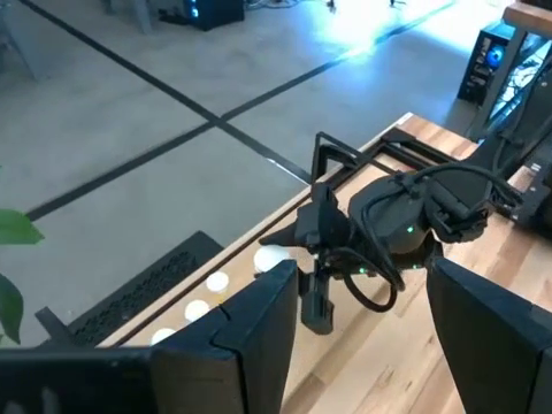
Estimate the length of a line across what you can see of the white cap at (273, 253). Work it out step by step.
Real size ≈ 4.2 cm
Edges: (254, 263), (284, 248)
Apparent size = sqrt((284 - 254)^2 + (263 - 248)^2) = 34 px
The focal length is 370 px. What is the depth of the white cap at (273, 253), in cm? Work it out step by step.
Distance from the camera = focal length * real size / apparent size = 370 * 4.2 / 34 = 45.7 cm
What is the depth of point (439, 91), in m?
2.75
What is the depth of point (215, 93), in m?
2.49
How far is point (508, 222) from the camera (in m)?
0.72
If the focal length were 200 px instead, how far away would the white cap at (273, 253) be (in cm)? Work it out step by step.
Distance from the camera = focal length * real size / apparent size = 200 * 4.2 / 34 = 24.7 cm
